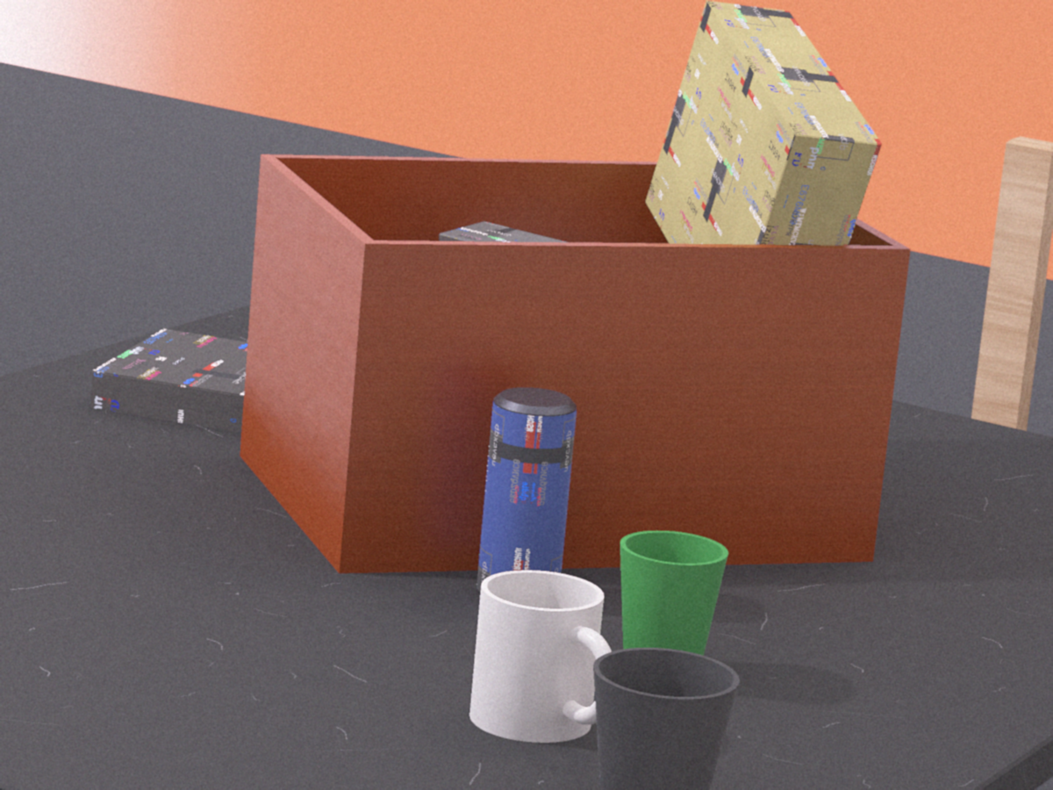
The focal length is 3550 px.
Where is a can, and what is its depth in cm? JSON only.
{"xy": [526, 482], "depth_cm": 224.0}
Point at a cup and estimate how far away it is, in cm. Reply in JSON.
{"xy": [669, 589], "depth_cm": 212.8}
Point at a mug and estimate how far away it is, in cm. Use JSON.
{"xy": [537, 656], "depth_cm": 202.6}
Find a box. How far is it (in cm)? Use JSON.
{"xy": [761, 139], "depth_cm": 235.6}
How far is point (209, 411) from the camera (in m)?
2.60
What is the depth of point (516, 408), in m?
2.23
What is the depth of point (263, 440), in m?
2.48
